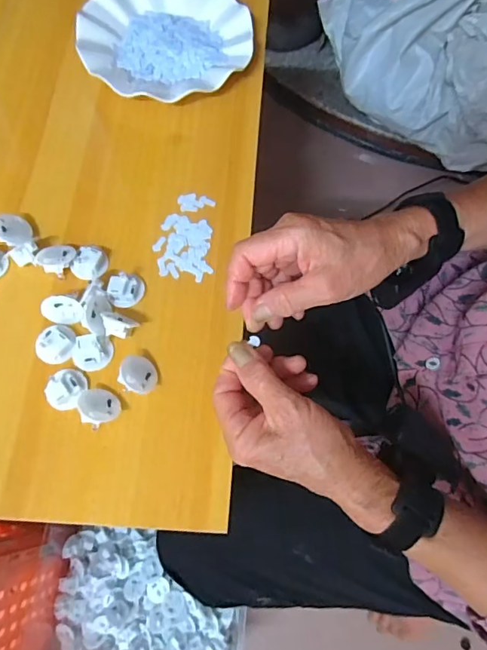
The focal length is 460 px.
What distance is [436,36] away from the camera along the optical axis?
88.6cm

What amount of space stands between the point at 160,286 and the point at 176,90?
22.1 cm

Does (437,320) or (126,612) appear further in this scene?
(126,612)

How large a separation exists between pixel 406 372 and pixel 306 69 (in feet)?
2.979

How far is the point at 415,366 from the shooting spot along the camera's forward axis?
0.418m

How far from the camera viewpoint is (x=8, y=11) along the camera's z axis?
0.549 m

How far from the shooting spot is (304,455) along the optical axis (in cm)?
30.6

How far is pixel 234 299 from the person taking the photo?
341 mm

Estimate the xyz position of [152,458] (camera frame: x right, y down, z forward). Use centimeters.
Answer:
(-7.1, 10.6, 37.8)

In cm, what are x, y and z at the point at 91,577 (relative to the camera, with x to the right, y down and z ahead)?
(-22.0, 36.8, 70.7)

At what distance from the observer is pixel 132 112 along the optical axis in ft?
1.623

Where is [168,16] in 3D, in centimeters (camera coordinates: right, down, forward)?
(-8.5, -35.5, 52.6)

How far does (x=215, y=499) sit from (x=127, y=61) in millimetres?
454

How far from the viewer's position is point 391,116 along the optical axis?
92.7 cm

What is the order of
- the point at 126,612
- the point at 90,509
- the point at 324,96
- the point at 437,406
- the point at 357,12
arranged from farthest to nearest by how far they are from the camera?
the point at 324,96 > the point at 357,12 > the point at 126,612 > the point at 437,406 > the point at 90,509

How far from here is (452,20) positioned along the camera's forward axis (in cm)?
86.1

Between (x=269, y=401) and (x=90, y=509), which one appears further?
(x=90, y=509)

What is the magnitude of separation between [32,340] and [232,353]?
0.188m

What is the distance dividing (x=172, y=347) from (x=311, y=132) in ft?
2.817

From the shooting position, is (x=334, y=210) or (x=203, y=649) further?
(x=334, y=210)

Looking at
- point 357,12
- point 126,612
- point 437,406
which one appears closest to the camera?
point 437,406

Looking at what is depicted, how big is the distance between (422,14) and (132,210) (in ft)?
2.470

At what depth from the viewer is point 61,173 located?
18.34 inches
